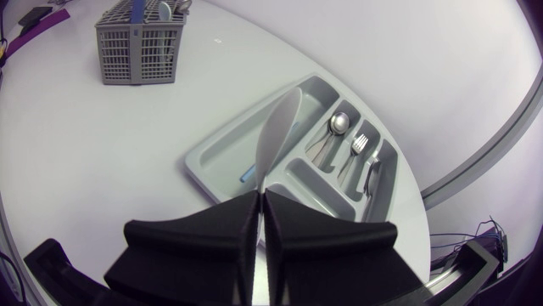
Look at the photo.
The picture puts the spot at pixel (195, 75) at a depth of 34.4 cm.
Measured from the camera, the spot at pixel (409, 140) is 59.2 cm away.
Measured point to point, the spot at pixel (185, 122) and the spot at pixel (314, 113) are 27.1 cm apart.
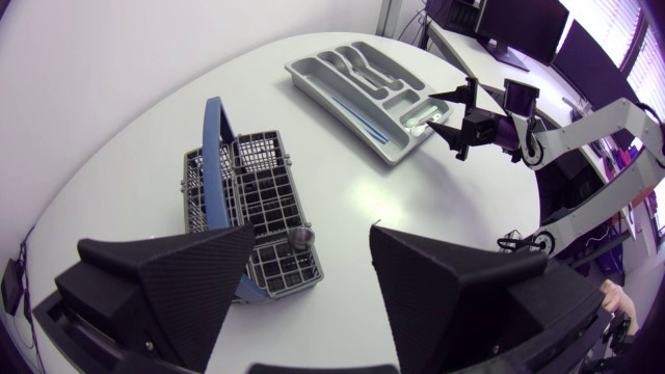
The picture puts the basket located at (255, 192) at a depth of 27.9 cm.
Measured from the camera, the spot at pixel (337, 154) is 46.9 cm away.
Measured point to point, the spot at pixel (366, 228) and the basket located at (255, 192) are 20.4 cm apart.
